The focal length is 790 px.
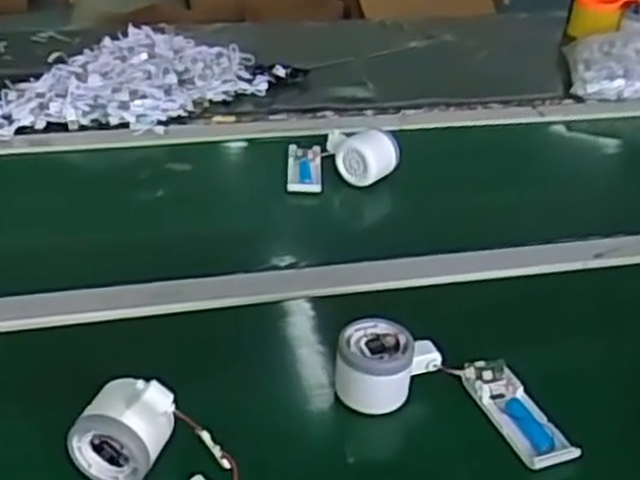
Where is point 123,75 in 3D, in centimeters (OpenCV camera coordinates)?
(-25.8, -21.6, 103.3)

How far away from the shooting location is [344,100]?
1.170 meters

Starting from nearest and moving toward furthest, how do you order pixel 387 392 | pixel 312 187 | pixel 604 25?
pixel 387 392 → pixel 312 187 → pixel 604 25

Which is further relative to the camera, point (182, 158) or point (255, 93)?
point (255, 93)

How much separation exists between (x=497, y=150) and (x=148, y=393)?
0.752m

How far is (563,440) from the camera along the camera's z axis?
0.585m

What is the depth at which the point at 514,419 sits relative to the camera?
1.992 ft

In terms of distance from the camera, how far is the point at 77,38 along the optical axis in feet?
4.184

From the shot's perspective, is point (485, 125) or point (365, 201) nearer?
point (365, 201)

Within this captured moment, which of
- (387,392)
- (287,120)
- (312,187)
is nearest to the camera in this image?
(387,392)

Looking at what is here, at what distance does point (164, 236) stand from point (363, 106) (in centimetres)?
40.1

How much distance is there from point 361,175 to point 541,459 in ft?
1.360

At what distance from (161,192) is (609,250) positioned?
1.612 ft

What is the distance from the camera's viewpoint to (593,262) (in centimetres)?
80.0

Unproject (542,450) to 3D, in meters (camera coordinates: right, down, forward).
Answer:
(0.162, 0.153, 0.584)

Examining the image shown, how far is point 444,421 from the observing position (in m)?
0.621

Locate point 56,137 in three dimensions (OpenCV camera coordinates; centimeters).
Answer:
(-33.4, -13.0, 99.2)

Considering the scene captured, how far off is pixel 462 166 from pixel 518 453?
1.975 ft

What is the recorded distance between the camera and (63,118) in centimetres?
99.6

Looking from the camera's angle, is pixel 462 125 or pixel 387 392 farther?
pixel 462 125

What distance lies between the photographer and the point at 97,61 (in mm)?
1038

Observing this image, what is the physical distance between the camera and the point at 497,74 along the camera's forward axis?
4.123 ft

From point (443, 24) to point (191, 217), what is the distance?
751mm
